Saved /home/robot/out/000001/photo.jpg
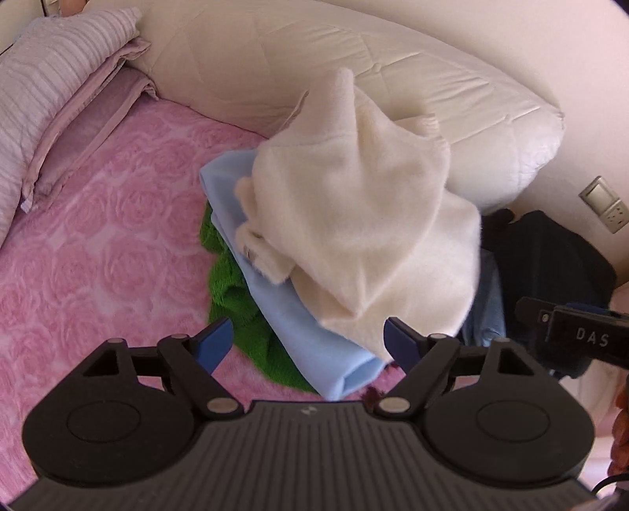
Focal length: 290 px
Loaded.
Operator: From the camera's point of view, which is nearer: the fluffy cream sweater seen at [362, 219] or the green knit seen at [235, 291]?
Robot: the fluffy cream sweater
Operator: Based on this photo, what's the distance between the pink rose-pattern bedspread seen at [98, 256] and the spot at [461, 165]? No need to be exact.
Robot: 0.58m
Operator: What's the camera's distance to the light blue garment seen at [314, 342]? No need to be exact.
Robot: 0.31m
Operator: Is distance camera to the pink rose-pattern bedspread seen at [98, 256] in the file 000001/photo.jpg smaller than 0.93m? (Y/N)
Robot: Y
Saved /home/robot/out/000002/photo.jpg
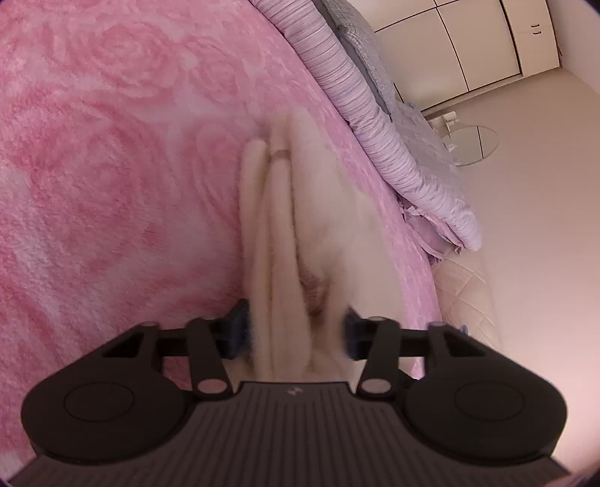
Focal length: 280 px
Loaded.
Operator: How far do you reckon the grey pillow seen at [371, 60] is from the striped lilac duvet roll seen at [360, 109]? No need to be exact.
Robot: 0.14m
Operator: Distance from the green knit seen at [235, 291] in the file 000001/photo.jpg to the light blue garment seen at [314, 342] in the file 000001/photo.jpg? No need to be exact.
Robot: 0.12m
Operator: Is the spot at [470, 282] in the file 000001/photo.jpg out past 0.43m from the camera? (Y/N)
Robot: N
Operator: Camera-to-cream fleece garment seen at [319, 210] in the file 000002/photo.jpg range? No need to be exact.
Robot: 0.17m
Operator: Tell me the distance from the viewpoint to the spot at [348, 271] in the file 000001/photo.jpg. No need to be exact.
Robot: 0.26m
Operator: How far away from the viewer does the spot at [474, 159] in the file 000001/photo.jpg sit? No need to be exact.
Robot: 0.37m
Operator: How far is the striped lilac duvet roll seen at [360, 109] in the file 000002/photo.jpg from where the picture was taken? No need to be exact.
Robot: 0.60m
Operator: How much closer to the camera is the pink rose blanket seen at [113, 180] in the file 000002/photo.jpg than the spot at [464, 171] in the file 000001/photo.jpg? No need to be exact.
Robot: 0.27m
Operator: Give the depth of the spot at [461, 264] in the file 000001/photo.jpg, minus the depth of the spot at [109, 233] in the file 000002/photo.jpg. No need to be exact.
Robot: 0.21m
